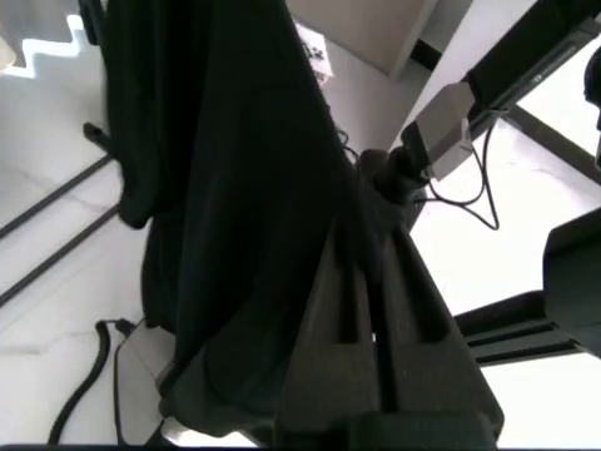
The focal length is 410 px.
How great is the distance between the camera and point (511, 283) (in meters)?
1.35

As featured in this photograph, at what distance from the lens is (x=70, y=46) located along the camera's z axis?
141.7 cm

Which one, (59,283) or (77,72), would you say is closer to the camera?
(59,283)

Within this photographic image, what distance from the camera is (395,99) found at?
1650 millimetres

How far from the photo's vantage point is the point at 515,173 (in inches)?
60.79

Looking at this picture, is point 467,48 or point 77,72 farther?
point 77,72

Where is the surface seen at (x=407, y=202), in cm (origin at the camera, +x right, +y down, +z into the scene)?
(18.7, -4.0, 70.1)

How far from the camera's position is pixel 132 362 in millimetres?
738

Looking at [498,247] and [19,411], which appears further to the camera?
[498,247]

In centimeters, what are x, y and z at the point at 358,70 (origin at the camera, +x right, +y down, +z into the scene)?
(24.4, -64.1, 168.6)

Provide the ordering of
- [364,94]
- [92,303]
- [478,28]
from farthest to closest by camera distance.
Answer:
[364,94], [92,303], [478,28]

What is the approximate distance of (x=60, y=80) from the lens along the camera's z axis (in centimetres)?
134.6

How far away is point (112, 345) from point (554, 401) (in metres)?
1.27

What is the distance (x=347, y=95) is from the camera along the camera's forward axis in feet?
5.23

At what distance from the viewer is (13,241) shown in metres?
1.06

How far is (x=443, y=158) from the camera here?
0.57 metres

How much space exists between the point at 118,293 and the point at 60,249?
189 mm

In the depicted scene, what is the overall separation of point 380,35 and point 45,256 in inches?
55.45

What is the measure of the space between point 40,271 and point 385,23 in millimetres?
1450

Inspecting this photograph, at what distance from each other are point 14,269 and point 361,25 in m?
1.46

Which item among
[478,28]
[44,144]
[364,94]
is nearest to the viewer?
[478,28]

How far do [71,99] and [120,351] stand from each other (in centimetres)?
92.3

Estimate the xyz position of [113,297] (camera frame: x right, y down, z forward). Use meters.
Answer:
(-0.460, 0.178, 1.041)
